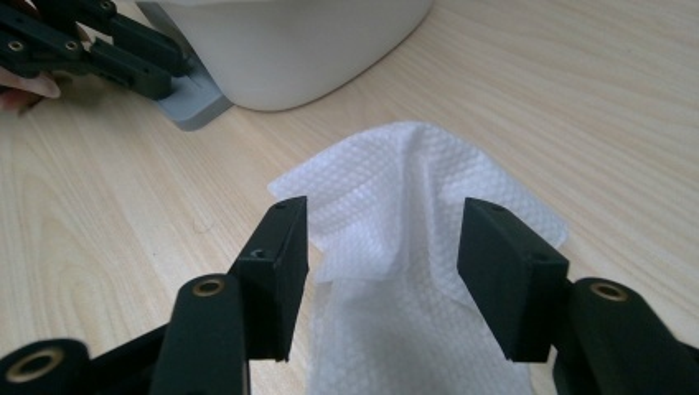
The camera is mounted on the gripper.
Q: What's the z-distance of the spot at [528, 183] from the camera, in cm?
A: Roughly 17.5 centimeters
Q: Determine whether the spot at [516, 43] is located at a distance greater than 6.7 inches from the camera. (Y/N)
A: Y
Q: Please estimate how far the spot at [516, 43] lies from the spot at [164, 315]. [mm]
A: Roughly 251 millimeters
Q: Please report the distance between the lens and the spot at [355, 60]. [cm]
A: Roughly 21.3 centimeters
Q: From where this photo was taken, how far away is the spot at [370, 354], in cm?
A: Roughly 11.8 centimeters
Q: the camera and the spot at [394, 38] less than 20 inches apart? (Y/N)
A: Y
